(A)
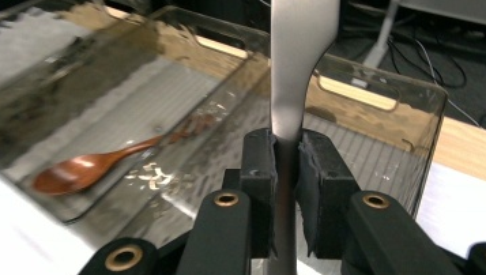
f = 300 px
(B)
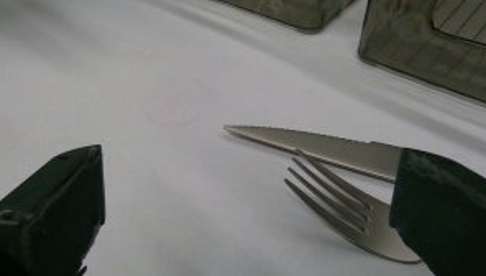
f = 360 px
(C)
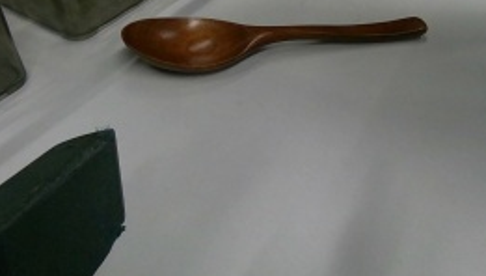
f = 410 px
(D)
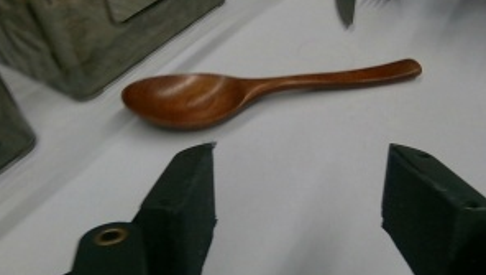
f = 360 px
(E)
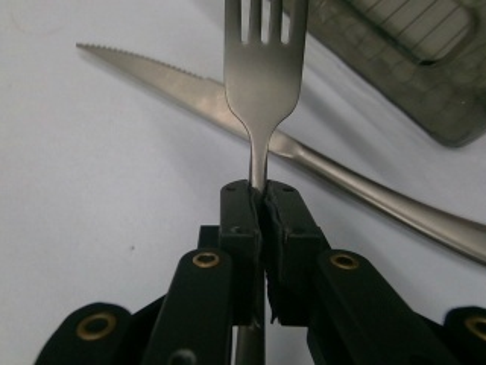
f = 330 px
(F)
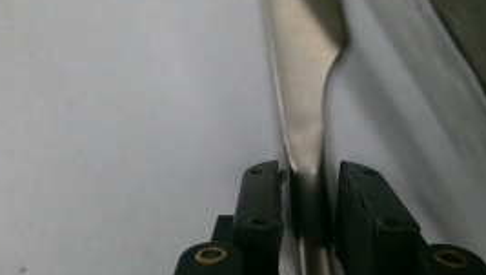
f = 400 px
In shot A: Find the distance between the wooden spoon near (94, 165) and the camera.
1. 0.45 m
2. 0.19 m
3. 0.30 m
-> 3
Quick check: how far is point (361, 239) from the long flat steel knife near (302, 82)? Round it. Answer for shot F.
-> 0.05 m.
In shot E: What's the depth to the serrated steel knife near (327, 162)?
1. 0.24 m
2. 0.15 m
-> 2
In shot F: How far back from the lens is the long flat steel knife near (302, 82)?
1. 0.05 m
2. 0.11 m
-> 2
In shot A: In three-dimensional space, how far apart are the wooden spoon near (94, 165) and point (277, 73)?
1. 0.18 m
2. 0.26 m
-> 2
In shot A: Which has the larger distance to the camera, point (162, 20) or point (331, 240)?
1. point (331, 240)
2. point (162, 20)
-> 2
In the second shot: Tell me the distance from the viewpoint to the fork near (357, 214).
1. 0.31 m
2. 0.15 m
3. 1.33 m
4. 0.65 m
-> 2
